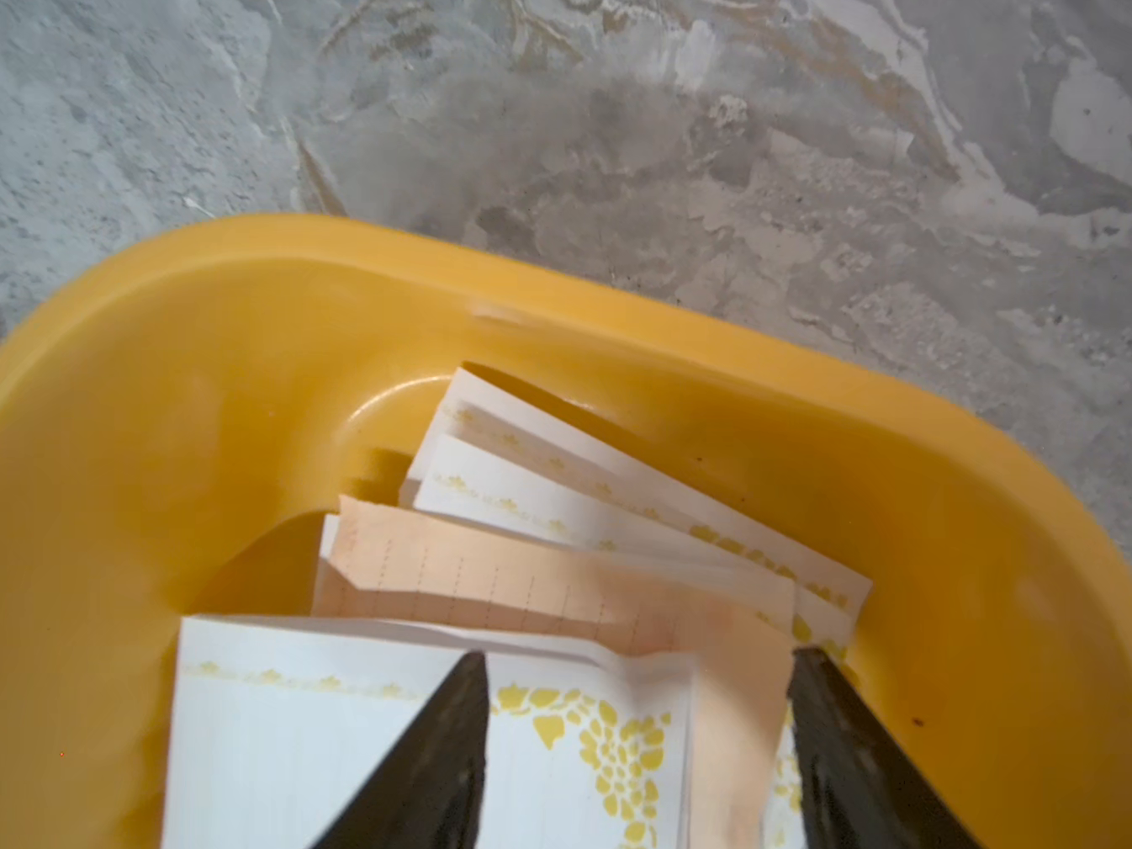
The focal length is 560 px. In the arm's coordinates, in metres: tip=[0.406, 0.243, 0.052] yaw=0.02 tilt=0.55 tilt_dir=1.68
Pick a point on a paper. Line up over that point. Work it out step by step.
Paper: pixel (535, 591)
Spot straight below the gripper: (655, 639)
Offset right in the picture ≈ -0.025 m
Offset up in the picture ≈ 0.008 m
Picture right, in the arm's axes = (cos(yaw), sin(yaw)) = (cos(0.02), sin(0.02)) = (1.000, 0.020)
Picture up, in the arm's axes = (-sin(yaw), cos(yaw)) = (-0.020, 1.000)
Move = offset right · picture right + offset up · picture up = -0.025 · (1.000, 0.020) + 0.008 · (-0.020, 1.000) = (-0.025, 0.007) m
Goal = tip + move = (0.406, 0.243) + (-0.025, 0.007) = (0.381, 0.250) m
Length of the move = √((-0.025)² + 0.007²) = 0.026 m
Lined up before moving (within 0.02 m)? 0.026 ≥ 0.02, so no
